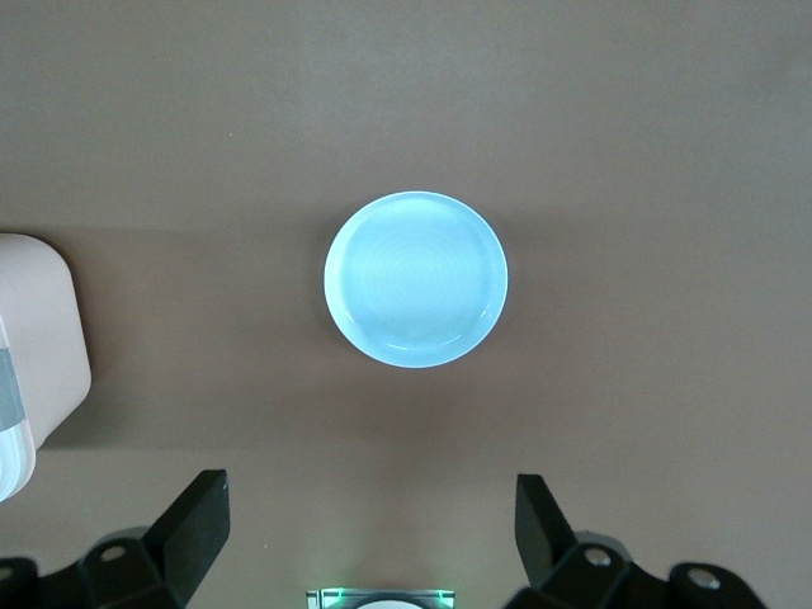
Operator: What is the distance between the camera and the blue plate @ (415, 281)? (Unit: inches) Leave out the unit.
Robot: 20.0
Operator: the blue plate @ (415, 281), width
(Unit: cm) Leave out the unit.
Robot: 18.6
